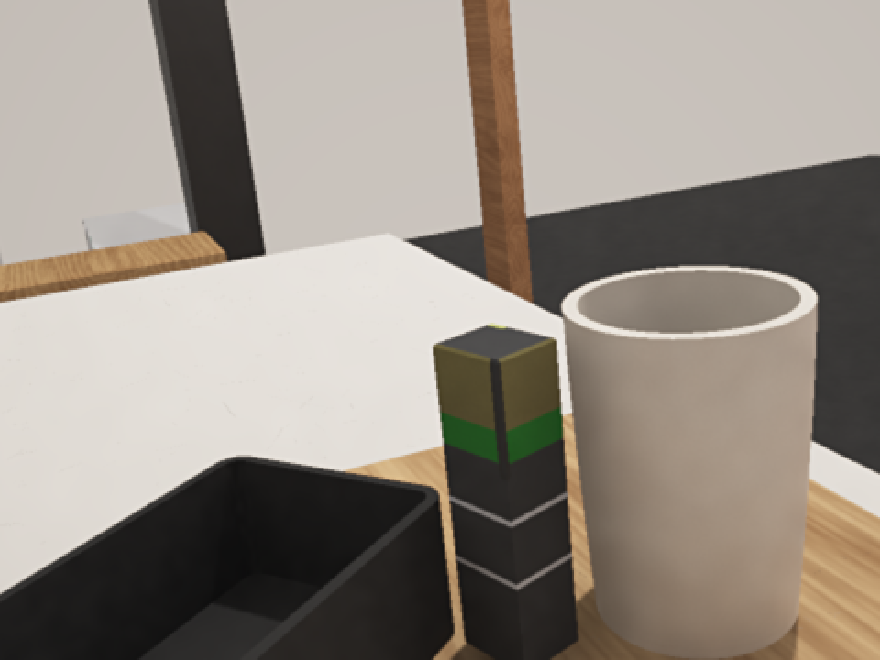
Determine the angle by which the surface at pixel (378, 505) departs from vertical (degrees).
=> 0°
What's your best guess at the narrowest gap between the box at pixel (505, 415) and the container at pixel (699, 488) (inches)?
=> 0.3 inches
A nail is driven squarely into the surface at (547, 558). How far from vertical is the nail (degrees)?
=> 90°
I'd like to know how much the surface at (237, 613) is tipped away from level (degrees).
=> 0°
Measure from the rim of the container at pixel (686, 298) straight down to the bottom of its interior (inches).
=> 3.8 inches
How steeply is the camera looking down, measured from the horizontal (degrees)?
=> 17°
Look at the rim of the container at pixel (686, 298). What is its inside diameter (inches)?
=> 2.5 inches
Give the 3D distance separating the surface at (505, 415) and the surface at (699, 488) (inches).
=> 2.3 inches
